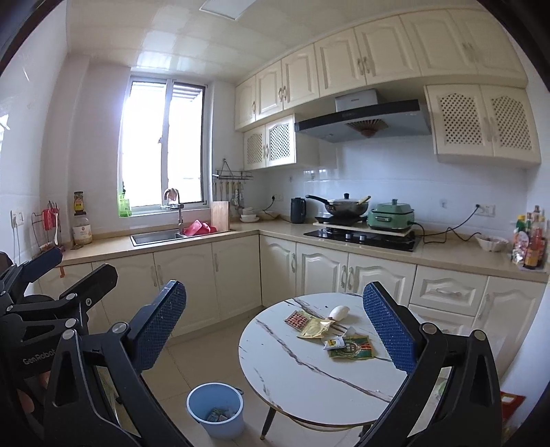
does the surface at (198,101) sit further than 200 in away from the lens Nope.
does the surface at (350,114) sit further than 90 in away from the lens Nope.
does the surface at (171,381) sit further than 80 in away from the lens Nope.
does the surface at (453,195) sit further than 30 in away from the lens Yep.
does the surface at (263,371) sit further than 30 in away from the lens Nope.
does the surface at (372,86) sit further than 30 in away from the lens Yep.
